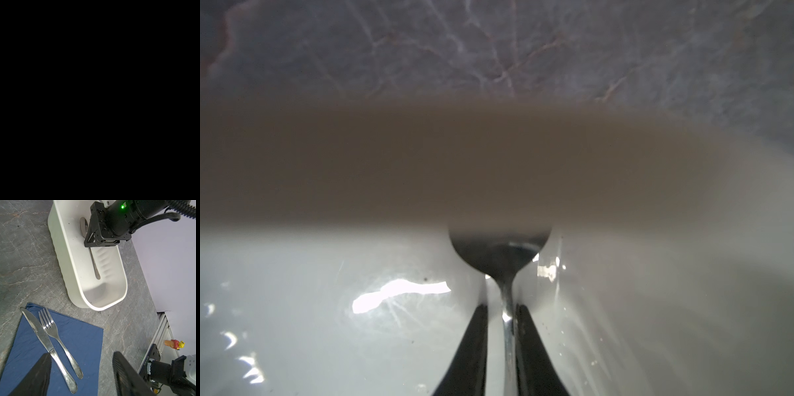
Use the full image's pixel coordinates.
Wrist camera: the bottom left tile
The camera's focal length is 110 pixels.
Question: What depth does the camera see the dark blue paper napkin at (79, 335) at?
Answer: About 9.8 in from the camera.

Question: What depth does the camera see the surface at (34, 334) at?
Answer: About 7.2 in from the camera.

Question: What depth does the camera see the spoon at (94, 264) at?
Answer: About 12.7 in from the camera.

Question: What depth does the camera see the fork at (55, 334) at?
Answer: About 8.3 in from the camera.

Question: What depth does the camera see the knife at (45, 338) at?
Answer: About 7.7 in from the camera.

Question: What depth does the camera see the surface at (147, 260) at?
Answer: About 22.3 in from the camera.

